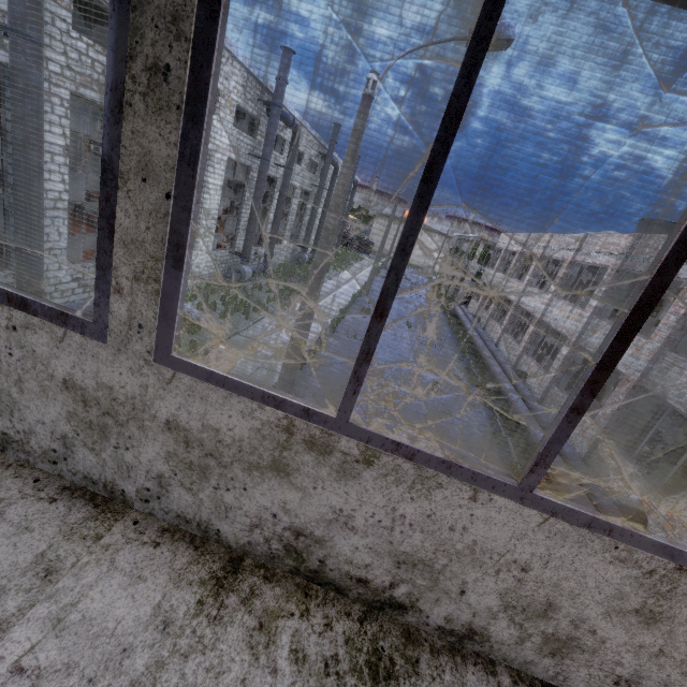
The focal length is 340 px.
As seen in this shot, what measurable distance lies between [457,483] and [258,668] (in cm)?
99

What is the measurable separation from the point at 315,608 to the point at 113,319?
1.47 metres

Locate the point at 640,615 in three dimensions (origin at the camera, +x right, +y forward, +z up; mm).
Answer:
(1137, 1315, -1042)

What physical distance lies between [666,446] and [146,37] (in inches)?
845

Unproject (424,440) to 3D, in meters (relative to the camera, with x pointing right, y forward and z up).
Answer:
(2.81, 11.91, -3.37)

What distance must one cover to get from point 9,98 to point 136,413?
12.0m

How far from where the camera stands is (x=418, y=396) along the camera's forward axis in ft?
49.2

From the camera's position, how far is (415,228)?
1048mm

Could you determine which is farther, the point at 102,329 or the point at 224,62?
the point at 224,62

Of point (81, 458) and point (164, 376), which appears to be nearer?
point (164, 376)

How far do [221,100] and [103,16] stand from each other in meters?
7.00

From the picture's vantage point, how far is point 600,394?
65.6ft

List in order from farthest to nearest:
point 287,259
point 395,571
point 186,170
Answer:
point 287,259, point 395,571, point 186,170

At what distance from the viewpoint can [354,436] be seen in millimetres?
1311

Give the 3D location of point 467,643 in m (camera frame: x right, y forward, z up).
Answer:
(0.55, 1.52, -1.33)

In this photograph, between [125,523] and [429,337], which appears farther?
[429,337]

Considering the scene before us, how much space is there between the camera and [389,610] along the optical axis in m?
1.54

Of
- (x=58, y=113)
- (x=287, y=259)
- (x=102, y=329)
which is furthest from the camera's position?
(x=287, y=259)

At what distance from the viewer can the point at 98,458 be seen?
1.59 meters

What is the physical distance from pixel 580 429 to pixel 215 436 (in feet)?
51.4

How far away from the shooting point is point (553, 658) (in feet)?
4.78

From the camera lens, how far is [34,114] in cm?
802

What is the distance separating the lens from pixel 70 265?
38.4 ft
